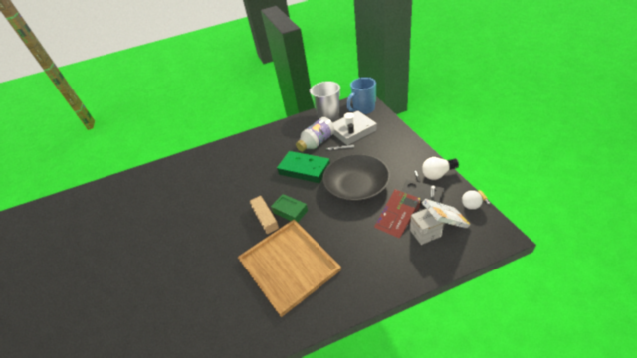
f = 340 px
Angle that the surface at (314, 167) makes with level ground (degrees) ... 1 degree
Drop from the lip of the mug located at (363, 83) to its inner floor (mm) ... 86 millimetres
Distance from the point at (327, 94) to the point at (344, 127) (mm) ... 137 millimetres
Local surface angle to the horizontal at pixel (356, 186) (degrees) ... 0 degrees
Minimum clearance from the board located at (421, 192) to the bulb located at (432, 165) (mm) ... 19 millimetres
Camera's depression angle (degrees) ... 43 degrees
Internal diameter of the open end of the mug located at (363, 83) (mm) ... 70 millimetres
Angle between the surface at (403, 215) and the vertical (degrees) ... 73 degrees
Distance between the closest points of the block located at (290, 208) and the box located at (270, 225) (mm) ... 8 millimetres
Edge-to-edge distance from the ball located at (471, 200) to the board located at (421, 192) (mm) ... 45 millimetres
